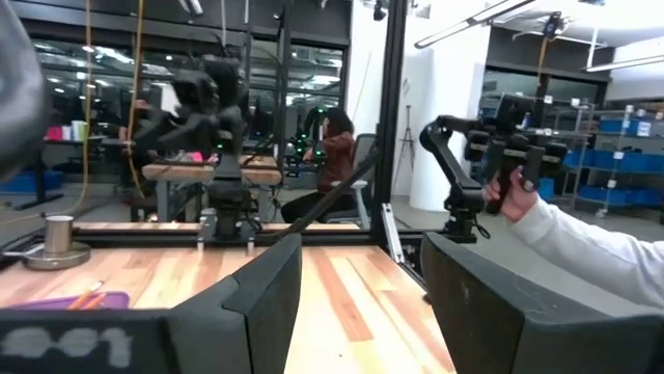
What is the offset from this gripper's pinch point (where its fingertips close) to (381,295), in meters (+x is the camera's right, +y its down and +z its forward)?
(0.073, 0.166, 0.481)

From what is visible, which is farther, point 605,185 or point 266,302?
point 605,185

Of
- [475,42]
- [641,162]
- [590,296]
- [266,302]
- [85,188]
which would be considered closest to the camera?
[266,302]

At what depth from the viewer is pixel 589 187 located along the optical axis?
554.8 centimetres

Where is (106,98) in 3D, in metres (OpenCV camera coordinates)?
(-2.720, -1.099, 3.976)

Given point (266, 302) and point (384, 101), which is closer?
point (266, 302)

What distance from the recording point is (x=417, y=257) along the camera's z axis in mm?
887

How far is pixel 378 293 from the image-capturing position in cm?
59.8

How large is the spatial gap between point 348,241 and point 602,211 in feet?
21.023

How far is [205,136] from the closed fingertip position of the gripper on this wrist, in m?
0.466

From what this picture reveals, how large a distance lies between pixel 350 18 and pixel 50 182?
165.01 inches

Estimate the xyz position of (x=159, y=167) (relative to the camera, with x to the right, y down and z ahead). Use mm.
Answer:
(-976, -126, 1868)

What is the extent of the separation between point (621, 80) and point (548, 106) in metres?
1.166

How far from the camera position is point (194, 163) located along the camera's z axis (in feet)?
6.734

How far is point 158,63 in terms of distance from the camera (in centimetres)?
400.9

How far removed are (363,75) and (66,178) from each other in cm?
389.1

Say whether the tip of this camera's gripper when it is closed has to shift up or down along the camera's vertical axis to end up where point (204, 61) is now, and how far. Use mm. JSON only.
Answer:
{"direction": "up", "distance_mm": 236}

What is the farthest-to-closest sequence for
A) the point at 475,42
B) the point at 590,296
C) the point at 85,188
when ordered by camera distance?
the point at 475,42 → the point at 85,188 → the point at 590,296

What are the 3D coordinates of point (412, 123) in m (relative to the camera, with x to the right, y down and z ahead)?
(1.165, -1.001, 5.014)

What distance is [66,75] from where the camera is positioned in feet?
12.828

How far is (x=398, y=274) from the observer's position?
0.689 meters

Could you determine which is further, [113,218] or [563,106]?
[563,106]

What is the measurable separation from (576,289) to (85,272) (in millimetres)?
3436

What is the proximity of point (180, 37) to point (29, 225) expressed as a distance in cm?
253.1

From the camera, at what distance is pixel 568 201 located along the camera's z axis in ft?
18.498

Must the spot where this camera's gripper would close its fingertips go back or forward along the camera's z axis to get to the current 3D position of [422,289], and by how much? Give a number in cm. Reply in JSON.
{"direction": "forward", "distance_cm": 51.6}

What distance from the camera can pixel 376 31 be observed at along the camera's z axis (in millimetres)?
4590
